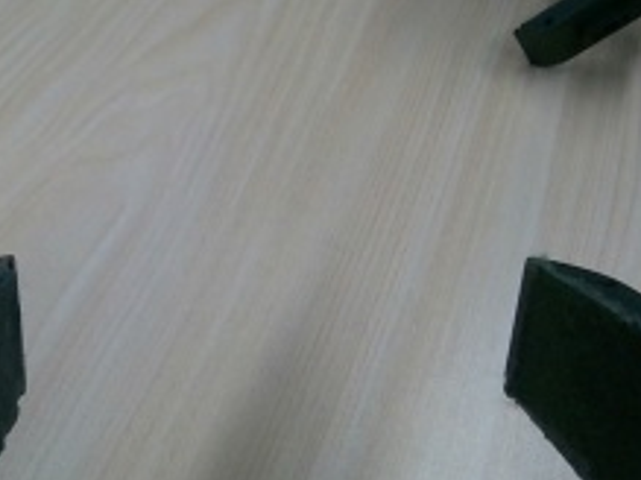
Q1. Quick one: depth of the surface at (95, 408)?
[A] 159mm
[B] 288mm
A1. [A]

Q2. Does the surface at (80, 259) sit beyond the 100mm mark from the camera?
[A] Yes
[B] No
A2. [A]

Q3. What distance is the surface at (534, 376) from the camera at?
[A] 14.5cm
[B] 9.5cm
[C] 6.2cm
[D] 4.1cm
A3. [B]

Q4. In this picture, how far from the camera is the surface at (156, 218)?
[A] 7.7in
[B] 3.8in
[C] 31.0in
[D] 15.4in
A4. [A]

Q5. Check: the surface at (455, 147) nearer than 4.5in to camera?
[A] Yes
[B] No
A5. [B]

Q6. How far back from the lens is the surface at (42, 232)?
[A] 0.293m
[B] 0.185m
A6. [B]

